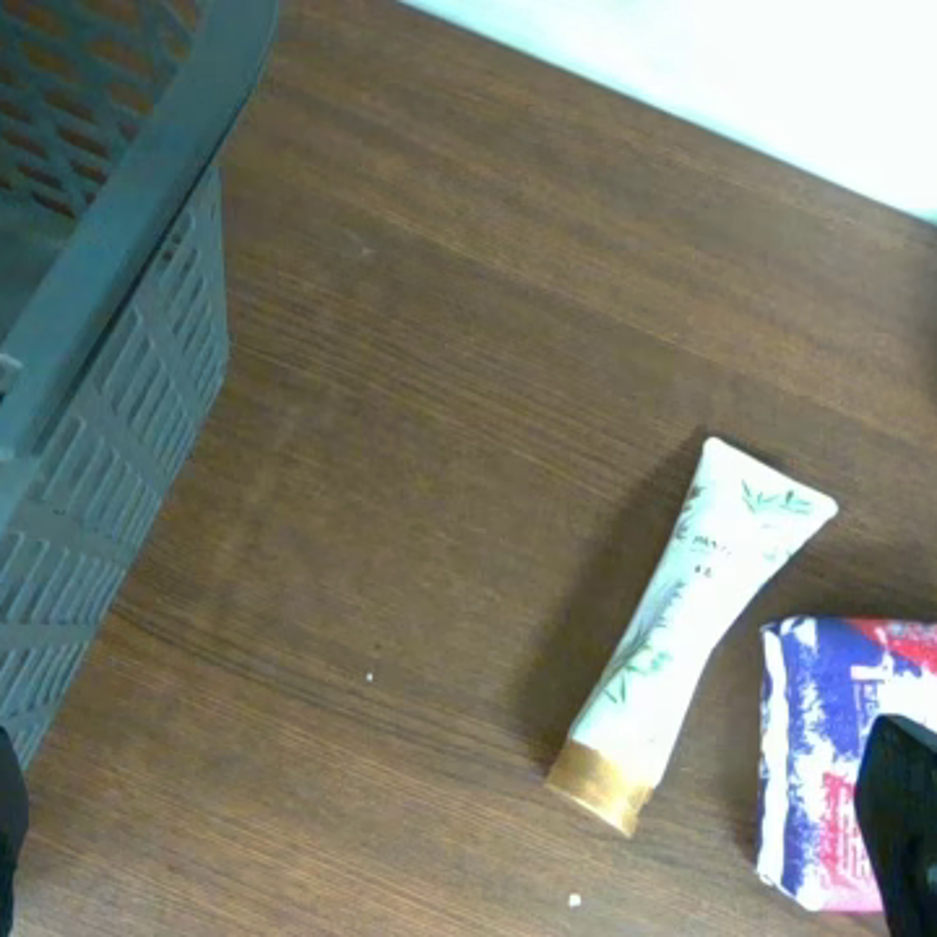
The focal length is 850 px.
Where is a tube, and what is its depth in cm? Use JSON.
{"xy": [753, 511], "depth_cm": 45.6}
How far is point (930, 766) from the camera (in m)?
0.08
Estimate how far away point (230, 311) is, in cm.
48.3
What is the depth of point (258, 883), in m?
0.42
